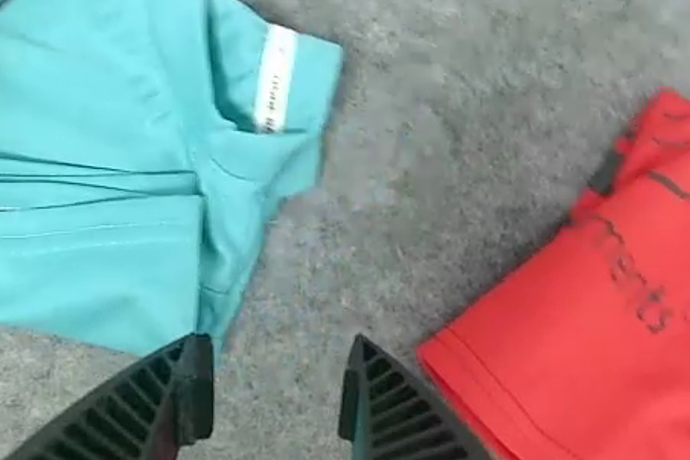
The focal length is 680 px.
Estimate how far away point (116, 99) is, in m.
0.26
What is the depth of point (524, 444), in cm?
27.4
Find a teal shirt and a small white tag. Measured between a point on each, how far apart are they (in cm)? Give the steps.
Teal shirt: pixel (23, 125), depth ≈ 25.8 cm
Small white tag: pixel (281, 44), depth ≈ 25.3 cm
Gap in the image plane ≈ 10.1 cm
Depth gap = 25.8 − 25.3 = 0.5 cm
Straight-line distance = √(gap in the image plane² + depth gap²) = √(10.1² + 0.5²) = 10.1 cm
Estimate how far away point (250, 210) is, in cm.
25.9
